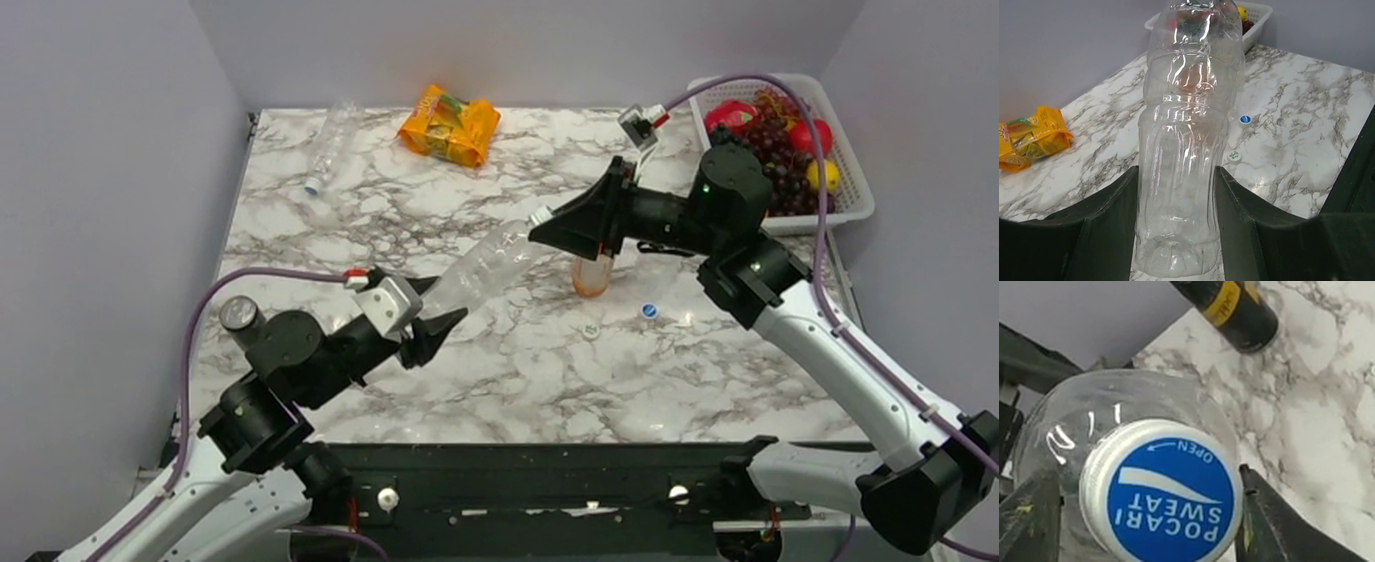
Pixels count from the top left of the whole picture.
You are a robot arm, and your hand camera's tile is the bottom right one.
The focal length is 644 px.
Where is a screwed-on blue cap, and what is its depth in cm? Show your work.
Location: (1156, 499)
Edge pixels: (1086, 459), (1235, 533)
Size in the image = sqrt((1235 - 1086)^2 + (533 - 459)^2) = 166 px
True size ≈ 3.3 cm
Depth = focal length * true size / size in the image = 644 * 3.3 / 166 = 12.8 cm
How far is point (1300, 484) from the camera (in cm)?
56.0
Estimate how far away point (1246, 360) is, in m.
0.680
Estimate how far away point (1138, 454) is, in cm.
12.0
